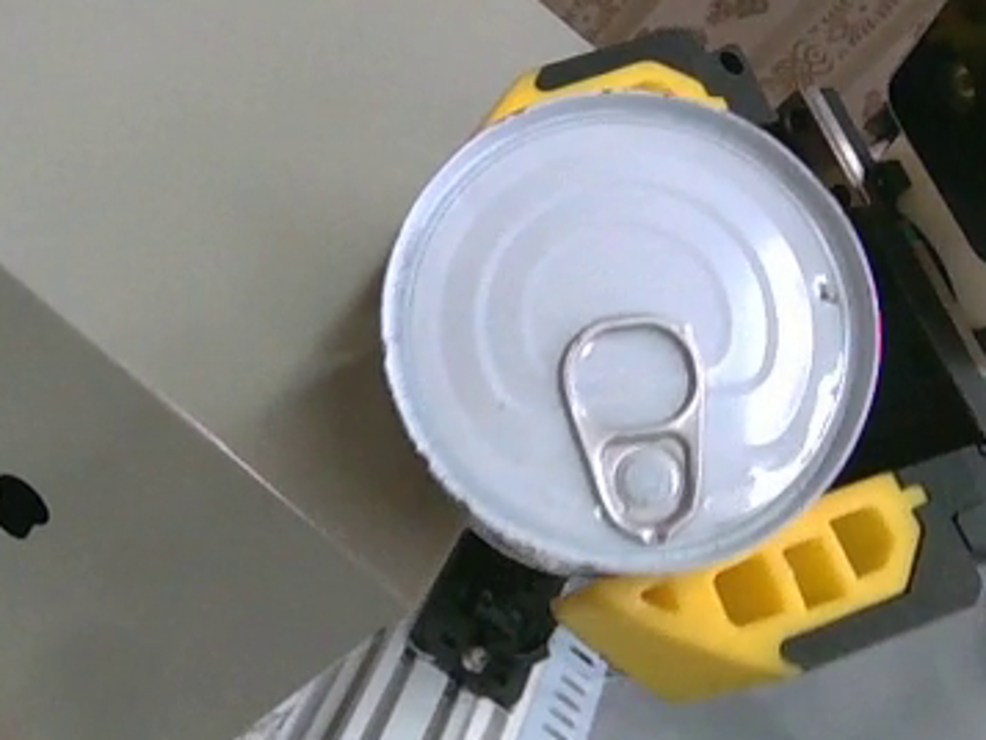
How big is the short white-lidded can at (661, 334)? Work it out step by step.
Physical size ≈ 7.3 cm
Opposite edges: (385, 334), (876, 334)
Apparent size = 876 − 385 = 491 px
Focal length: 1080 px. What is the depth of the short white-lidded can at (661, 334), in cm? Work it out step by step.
Depth = focal length × physical size / apparent size = 1080 × 7.3 / 491 = 16.1 cm
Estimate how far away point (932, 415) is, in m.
0.204
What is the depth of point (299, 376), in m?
0.216
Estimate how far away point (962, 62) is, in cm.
18.5
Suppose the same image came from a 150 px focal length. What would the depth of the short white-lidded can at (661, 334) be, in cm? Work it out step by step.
Depth = focal length × physical size / apparent size = 150 × 7.3 / 491 = 2.2 cm
